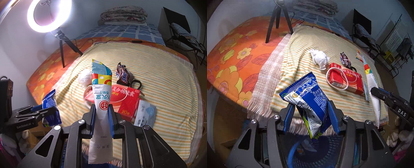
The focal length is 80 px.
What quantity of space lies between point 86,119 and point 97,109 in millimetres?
27

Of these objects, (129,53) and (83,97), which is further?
(129,53)

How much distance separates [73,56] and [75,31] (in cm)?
66.6

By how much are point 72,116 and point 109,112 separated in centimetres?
15.7

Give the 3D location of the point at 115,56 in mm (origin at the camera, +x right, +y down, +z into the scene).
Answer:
(61, -131, 329)

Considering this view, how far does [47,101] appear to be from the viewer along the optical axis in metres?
0.166

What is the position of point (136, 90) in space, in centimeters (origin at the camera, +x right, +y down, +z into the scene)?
(9.0, 1.2, 19.2)

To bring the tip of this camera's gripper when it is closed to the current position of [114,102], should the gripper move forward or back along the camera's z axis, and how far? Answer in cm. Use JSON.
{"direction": "forward", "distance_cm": 6.0}

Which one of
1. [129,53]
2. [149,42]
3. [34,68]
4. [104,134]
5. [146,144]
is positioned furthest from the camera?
[34,68]

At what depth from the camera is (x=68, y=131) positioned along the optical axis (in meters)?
0.065

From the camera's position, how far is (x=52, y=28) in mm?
254

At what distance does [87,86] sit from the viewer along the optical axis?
0.249 meters

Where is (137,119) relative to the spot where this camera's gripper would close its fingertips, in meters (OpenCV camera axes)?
(0.078, 0.038, 0.023)

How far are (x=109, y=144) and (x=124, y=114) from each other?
0.087 meters

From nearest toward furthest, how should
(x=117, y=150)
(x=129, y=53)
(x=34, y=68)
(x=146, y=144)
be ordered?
(x=146, y=144), (x=117, y=150), (x=129, y=53), (x=34, y=68)

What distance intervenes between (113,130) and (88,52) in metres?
0.416

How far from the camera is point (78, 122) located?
3.00 inches

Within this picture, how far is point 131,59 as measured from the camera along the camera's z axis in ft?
0.977

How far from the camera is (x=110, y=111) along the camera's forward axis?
10.0 cm

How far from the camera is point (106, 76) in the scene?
141 millimetres

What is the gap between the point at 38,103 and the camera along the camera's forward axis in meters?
0.287

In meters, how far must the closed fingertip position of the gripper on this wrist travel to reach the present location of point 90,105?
0.091

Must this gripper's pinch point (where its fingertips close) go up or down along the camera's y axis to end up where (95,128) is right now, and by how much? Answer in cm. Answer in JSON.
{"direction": "down", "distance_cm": 2.4}

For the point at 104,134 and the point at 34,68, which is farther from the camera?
the point at 34,68

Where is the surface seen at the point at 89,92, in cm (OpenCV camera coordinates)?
(-3.4, 1.9, 22.2)

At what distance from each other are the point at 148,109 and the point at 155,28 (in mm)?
1257
